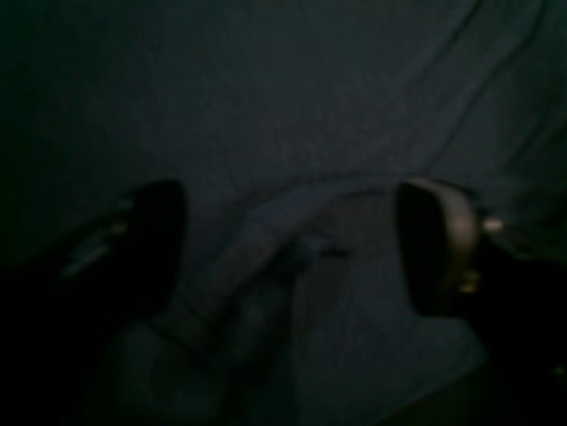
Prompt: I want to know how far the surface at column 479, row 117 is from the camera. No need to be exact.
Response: 27 cm

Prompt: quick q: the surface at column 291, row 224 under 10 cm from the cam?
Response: No

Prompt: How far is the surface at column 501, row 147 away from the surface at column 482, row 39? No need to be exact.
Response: 10 cm

